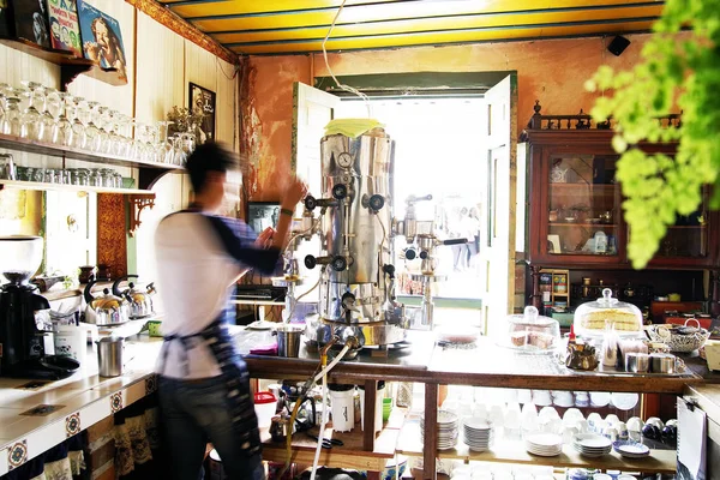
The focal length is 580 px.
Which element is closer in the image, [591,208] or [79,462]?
[79,462]

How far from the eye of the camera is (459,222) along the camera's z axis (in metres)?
8.27

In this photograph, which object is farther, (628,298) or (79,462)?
(628,298)

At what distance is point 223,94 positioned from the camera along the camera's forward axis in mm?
4887

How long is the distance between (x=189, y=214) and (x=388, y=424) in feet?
3.95

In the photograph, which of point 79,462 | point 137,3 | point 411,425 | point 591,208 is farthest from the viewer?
point 591,208

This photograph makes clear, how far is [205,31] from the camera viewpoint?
4.46 m

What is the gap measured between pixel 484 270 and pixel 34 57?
139 inches

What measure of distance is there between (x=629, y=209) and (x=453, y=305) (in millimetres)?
7936

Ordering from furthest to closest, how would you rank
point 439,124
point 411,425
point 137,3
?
1. point 439,124
2. point 137,3
3. point 411,425

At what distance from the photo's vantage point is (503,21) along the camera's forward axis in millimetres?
4168

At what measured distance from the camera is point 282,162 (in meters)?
5.08

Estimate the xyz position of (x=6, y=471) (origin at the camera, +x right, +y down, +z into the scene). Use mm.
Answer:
(-926, 605, 1521)

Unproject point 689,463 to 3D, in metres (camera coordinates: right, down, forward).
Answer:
(1.07, 0.73, 1.89)

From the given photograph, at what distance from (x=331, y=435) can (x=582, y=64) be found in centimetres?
362

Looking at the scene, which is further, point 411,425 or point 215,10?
point 215,10

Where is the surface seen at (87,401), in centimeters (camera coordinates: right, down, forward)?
(-89, 53, 189)

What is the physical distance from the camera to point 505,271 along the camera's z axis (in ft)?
14.3

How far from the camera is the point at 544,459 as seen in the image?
2139mm

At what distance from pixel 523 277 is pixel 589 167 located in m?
0.99

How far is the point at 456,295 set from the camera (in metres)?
8.40

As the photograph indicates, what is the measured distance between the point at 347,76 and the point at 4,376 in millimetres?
3566

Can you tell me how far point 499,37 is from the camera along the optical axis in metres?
4.56
